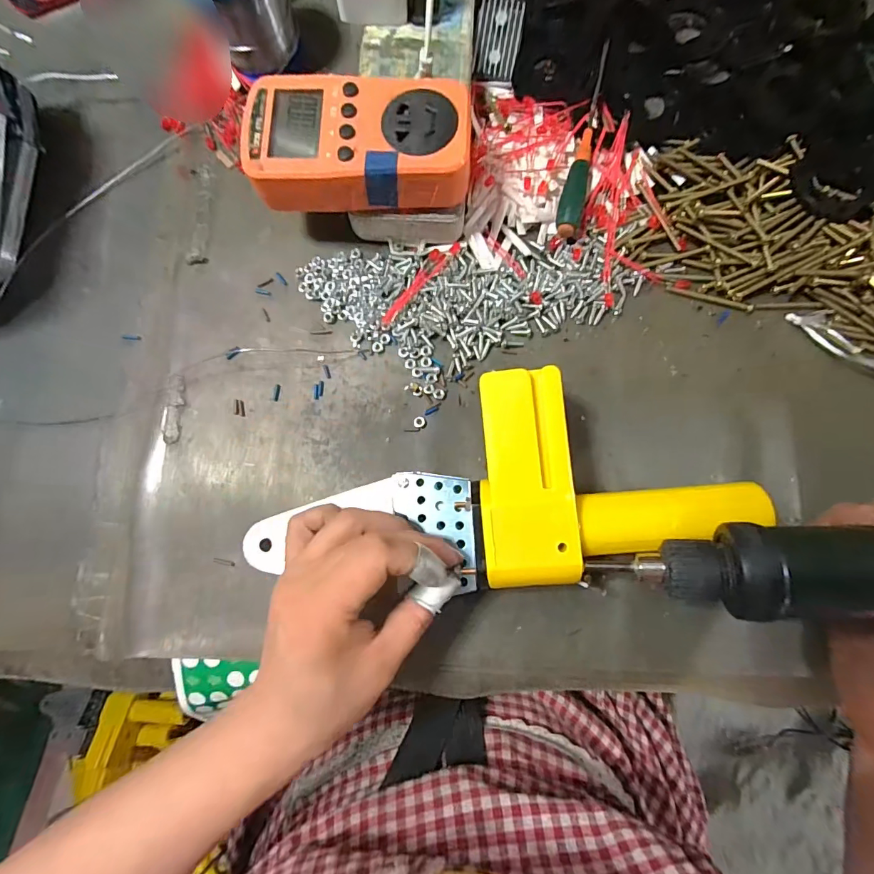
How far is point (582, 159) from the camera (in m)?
0.289
